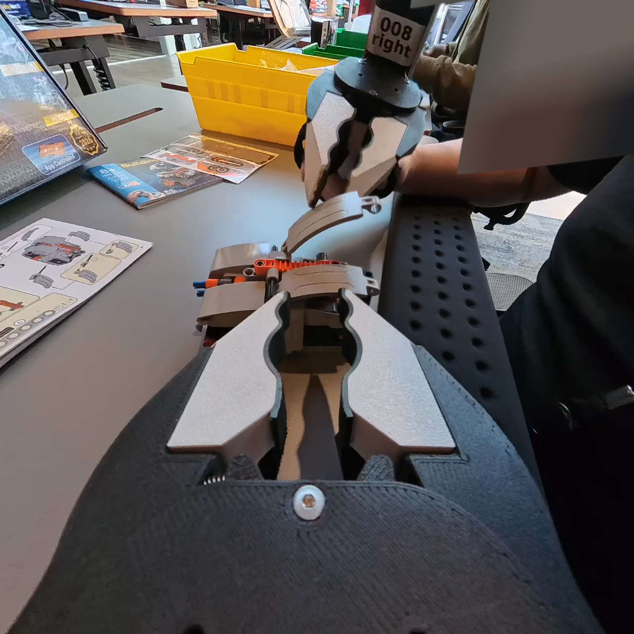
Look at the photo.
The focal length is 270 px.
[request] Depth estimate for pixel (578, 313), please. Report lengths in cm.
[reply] Around 19.1 cm.
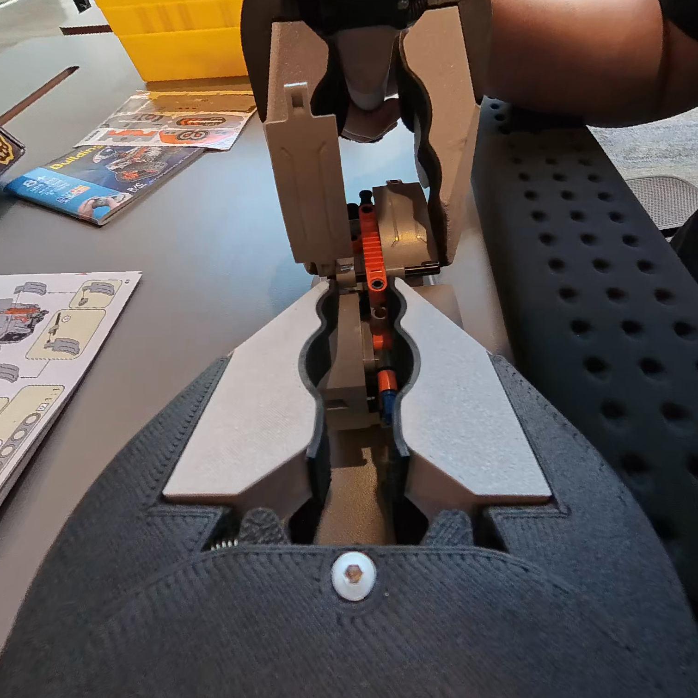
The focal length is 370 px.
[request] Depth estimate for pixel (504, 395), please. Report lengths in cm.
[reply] Around 8.3 cm.
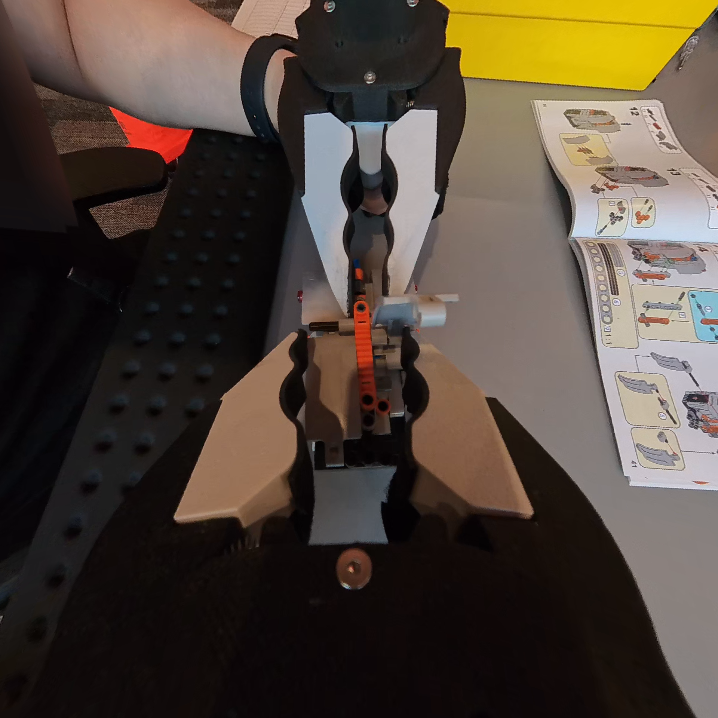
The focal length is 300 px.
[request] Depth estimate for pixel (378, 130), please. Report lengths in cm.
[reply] Around 16.7 cm.
